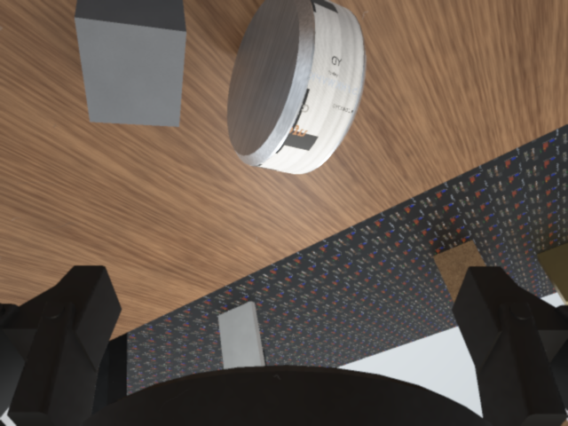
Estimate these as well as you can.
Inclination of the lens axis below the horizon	33°
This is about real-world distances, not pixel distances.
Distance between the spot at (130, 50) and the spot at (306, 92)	8.6 cm
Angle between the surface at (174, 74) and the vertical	90°
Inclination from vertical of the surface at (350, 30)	13°
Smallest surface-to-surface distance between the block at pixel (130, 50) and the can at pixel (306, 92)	2.5 cm
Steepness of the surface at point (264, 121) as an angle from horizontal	90°
